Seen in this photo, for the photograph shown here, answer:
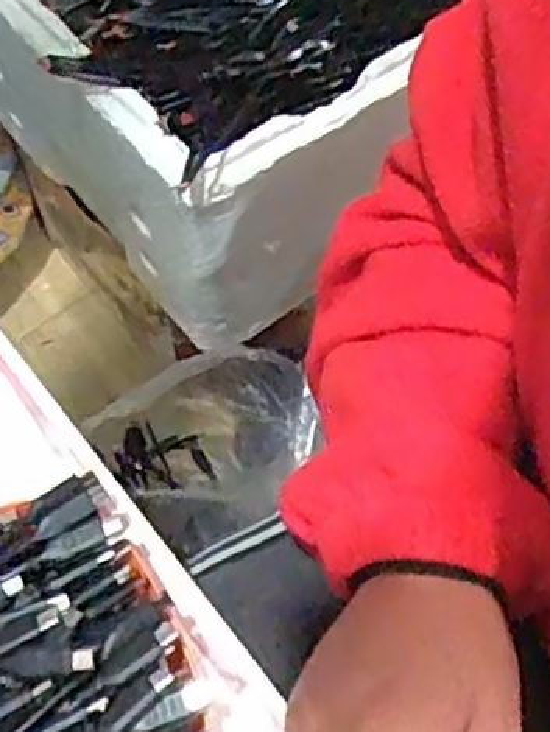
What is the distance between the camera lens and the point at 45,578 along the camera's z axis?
1.135ft

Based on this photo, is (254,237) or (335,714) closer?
(335,714)

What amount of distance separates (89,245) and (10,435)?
0.66 metres

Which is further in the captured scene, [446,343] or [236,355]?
[236,355]

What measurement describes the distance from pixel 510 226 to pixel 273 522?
0.20 m

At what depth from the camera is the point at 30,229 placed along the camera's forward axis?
98.5cm

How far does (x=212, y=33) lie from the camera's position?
0.64 m

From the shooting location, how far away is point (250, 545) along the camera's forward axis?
1.479 ft

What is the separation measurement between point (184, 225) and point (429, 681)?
1.178 ft

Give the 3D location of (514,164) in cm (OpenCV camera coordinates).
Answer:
(8.3, -7.0, 31.5)

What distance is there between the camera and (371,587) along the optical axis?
0.35 meters

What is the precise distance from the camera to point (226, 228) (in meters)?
0.60

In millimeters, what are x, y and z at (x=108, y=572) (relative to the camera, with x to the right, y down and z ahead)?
(-60, 74, 349)

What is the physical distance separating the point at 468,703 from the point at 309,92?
0.44 metres

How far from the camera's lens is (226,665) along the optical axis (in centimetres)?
37.2

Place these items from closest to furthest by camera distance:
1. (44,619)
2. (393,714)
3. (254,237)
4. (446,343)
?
1. (393,714)
2. (44,619)
3. (446,343)
4. (254,237)

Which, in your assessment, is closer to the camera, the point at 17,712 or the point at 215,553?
the point at 17,712

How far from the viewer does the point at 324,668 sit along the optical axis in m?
0.33

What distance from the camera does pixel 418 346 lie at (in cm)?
39.1

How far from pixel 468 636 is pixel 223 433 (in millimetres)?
527

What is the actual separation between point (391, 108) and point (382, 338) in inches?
10.57

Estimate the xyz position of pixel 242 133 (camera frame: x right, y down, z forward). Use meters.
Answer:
(-0.021, -0.146, 0.577)

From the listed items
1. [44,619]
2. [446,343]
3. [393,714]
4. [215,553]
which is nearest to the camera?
[393,714]
